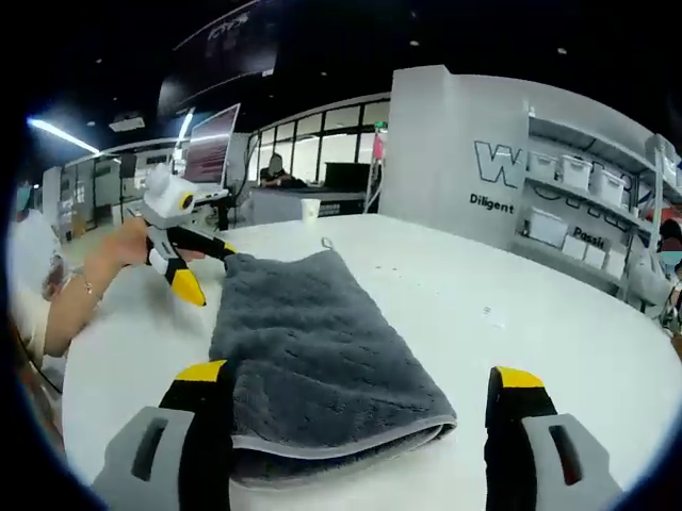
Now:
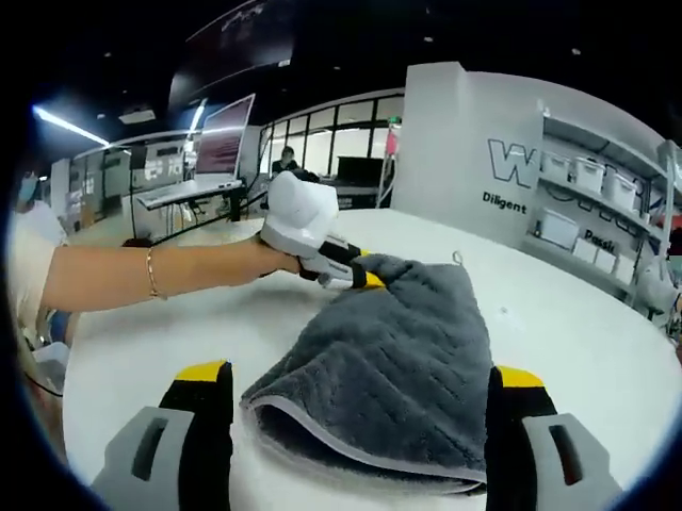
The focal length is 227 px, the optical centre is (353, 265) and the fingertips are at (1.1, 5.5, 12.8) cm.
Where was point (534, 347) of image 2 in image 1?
[518, 345]
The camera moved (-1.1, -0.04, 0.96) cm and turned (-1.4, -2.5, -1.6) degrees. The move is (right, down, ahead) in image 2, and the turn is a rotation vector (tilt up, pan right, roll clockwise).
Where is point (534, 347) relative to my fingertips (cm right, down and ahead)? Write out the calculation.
In image 1: (518, 345)
Lens distortion: too large to triangulate
Depth ≈ 22.6 cm
Right of the camera ≈ 25.4 cm
Down from the camera ≈ 11.5 cm
Offset = (right, down, depth) - fingertips = (25.4, 11.5, 22.6) - (1.1, 5.5, 12.8) = (24.3, 6.0, 9.8) cm
If I closed now, would that point be between the fingertips? no
